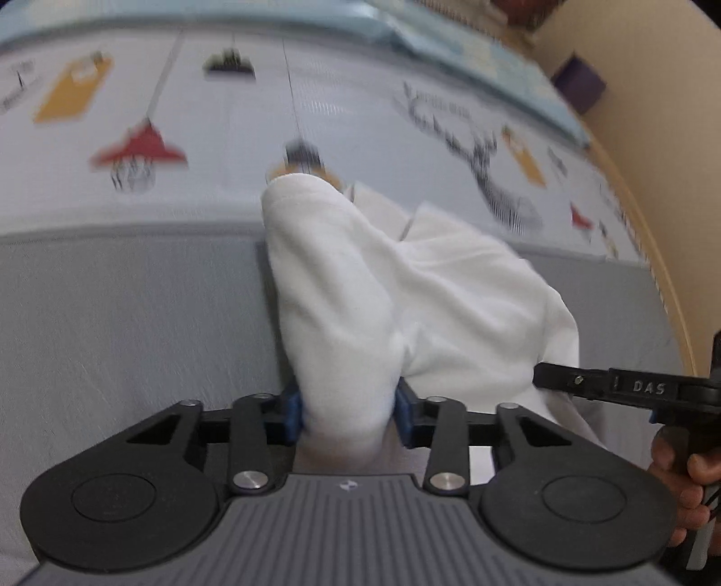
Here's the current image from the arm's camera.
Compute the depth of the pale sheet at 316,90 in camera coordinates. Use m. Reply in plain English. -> Seen from the camera, the pale sheet at 316,90 lies at a depth of 0.304 m.
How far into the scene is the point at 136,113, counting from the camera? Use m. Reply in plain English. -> The range from the camera to the point at 136,113 is 0.204 m.
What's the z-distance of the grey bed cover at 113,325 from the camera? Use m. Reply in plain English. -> Relative to the camera, the grey bed cover at 113,325 sits at a depth of 0.147 m.
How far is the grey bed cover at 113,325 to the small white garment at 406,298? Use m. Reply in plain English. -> The 3D distance between the grey bed cover at 113,325 and the small white garment at 406,298 comes to 0.164 m.
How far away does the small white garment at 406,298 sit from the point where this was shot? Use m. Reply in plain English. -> The camera is separated from the small white garment at 406,298 by 0.189 m.
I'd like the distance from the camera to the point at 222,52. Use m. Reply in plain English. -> Measured from the camera, the point at 222,52 is 0.280 m away.
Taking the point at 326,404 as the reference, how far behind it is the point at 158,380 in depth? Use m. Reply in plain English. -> Subtracting the depth of the point at 326,404 from that of the point at 158,380 gives 0.027 m.
